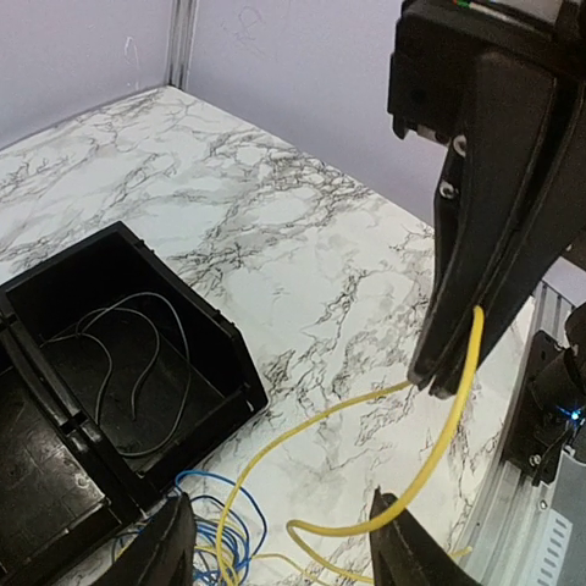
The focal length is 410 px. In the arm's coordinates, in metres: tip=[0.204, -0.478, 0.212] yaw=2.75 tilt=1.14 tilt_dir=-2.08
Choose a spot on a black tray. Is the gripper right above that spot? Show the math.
Black tray: pixel (109, 267)
Spot straight below the gripper: (219, 560)
Offset right in the image ≈ -0.110 m
Offset up in the image ≈ 0.210 m
Image right, in the arm's axes = (cos(yaw), sin(yaw)) = (cos(2.75), sin(2.75)) = (-0.924, 0.382)
Image up, in the arm's axes = (-sin(yaw), cos(yaw)) = (-0.382, -0.924)
Move = offset right × image right + offset up × image up = -0.110 × (-0.924, 0.382) + 0.210 × (-0.382, -0.924) = (0.021, -0.236) m
Target = tip + move = (0.204, -0.478) + (0.021, -0.236) = (0.225, -0.714) m
Length of the move = √(0.021² + (-0.236)²) = 0.237 m
Lined up (within 0.02 m)? 0.237 ≥ 0.02, so no
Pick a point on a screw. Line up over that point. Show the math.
Screw: pixel (446, 189)
Spot straight below the gripper: (219, 560)
Offset right in the image ≈ 0.044 m
Offset up in the image ≈ 0.085 m
Image right, in the arm's axes = (cos(yaw), sin(yaw)) = (cos(2.75), sin(2.75)) = (-0.924, 0.382)
Image up, in the arm's axes = (-sin(yaw), cos(yaw)) = (-0.382, -0.924)
Move = offset right × image right + offset up × image up = 0.044 × (-0.924, 0.382) + 0.085 × (-0.382, -0.924) = (-0.073, -0.062) m
Target = tip + move = (0.204, -0.478) + (-0.073, -0.062) = (0.131, -0.540) m
Length of the move = √((-0.073)² + (-0.062)²) = 0.096 m
Lined up already (within 0.02 m)? 0.096 ≥ 0.02, so no
